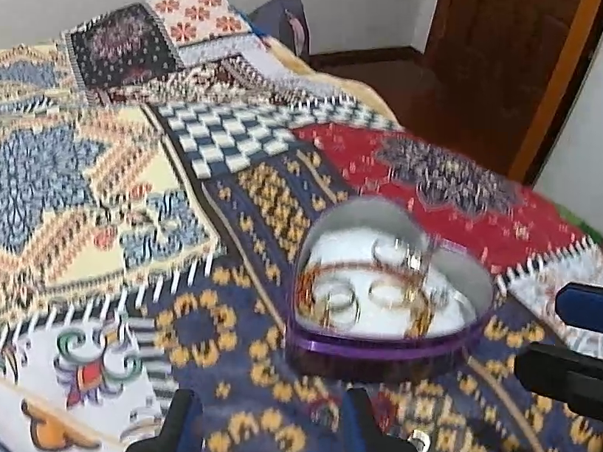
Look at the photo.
So the gripper opens to 20 cm. Is the purple heart-shaped box seen at x=457, y=329 too wide for it? Yes or no?
No
Assuming the camera doesn't move, which way should the purple heart-shaped box seen at x=457, y=329 be pushed sideways so it sits in the horizontal centre of the image?
left
